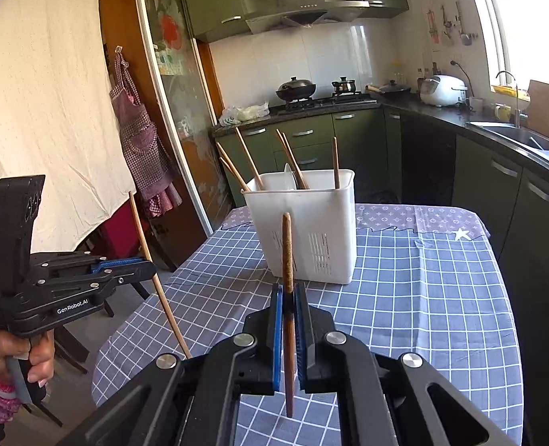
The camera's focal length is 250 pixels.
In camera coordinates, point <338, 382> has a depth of 6 cm.
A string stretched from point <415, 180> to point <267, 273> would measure 135 cm.
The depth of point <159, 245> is 162 cm.
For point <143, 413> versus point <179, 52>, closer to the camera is point <143, 413>.
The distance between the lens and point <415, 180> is 135 cm.
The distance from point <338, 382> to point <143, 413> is 5 cm.
